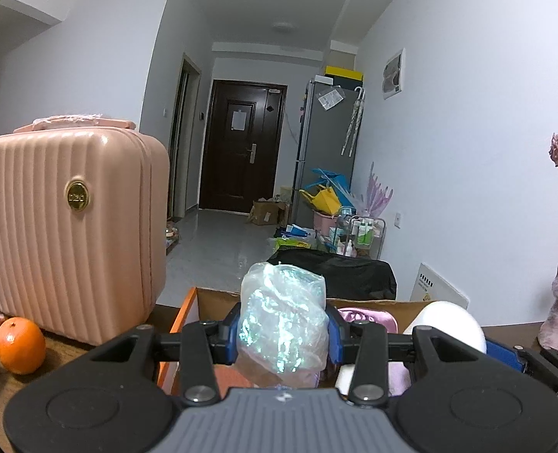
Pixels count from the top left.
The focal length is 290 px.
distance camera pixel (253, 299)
Roughly 0.13 meters from the viewpoint.
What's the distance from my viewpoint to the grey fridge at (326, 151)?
It's 2.69 meters away.
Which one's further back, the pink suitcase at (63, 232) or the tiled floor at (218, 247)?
The farther one is the tiled floor.
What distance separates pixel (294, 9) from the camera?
Approximately 2.52 meters.
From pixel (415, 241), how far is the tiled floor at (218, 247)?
That's roughly 2.04 meters.
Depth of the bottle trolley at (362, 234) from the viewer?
1.69 meters or so.
